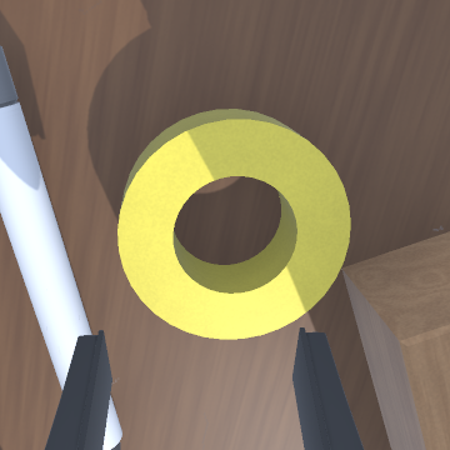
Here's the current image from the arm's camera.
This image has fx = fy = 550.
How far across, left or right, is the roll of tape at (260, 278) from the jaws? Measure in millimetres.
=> 16 mm to the right
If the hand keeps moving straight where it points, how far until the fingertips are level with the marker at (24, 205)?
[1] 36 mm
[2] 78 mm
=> 1
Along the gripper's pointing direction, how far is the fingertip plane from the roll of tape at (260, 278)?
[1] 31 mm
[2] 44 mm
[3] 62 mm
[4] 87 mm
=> 1
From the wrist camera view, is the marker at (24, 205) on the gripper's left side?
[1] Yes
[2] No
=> 1
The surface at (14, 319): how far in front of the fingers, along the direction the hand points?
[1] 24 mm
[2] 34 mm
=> 2
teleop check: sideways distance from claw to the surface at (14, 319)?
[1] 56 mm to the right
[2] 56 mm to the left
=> 2
